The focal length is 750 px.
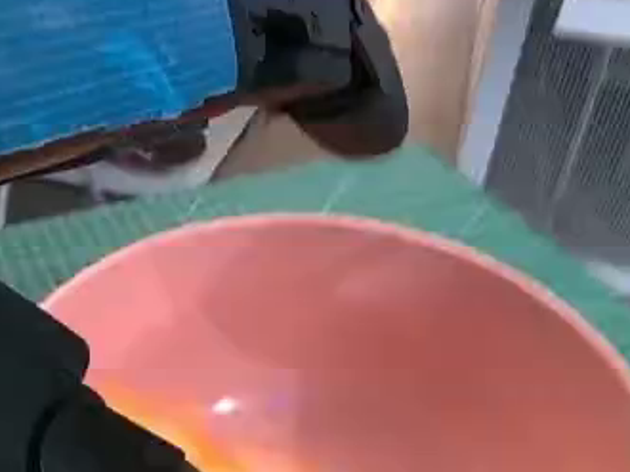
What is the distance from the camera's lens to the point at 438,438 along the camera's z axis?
0.29m

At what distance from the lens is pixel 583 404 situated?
25.0cm

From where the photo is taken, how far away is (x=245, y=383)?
30.6cm

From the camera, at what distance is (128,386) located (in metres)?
0.27

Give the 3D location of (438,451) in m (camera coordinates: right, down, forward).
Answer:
(0.047, 0.083, 0.286)

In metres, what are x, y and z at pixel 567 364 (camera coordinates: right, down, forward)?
(0.086, 0.044, 0.258)

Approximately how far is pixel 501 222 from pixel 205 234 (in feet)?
0.86

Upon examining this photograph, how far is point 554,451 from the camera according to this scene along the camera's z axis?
25.3 centimetres

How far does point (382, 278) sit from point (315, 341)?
3.9 centimetres

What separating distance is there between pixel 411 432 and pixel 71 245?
0.759ft

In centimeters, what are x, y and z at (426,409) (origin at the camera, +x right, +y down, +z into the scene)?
(4.4, 6.9, 29.4)

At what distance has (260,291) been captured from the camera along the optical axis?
30.6cm

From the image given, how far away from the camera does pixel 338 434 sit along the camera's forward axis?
0.30 m

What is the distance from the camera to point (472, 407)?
283mm

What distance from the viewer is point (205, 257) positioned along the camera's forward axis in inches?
11.57

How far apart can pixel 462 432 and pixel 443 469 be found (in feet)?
0.05

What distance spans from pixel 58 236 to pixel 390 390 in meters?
0.23
